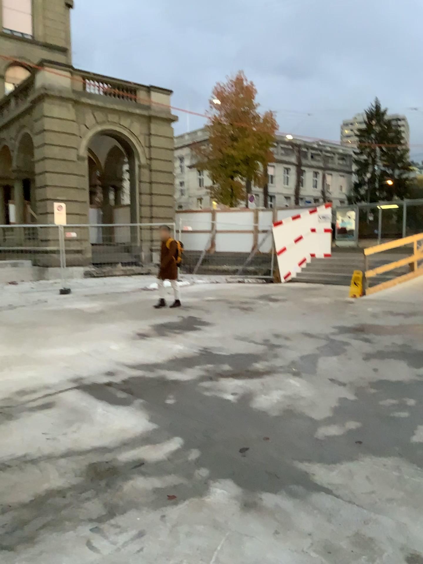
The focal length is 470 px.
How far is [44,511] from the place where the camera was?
262 cm

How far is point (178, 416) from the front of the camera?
393 cm

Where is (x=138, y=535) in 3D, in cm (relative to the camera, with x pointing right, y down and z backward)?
(-37, 132, -239)

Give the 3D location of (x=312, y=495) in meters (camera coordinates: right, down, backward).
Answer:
(0.58, 1.25, -2.67)

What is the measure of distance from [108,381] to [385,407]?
9.02 ft

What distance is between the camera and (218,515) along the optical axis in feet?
8.30

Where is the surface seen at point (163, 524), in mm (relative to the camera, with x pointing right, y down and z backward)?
(-251, 1310, -2467)

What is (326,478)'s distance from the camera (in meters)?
2.85

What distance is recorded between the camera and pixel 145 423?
3807 millimetres

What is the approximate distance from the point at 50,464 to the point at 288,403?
6.72 feet

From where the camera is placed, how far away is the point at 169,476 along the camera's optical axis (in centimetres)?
294

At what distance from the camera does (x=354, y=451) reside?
3195 mm

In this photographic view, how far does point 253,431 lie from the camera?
3.57 meters

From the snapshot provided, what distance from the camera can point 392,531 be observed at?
235cm
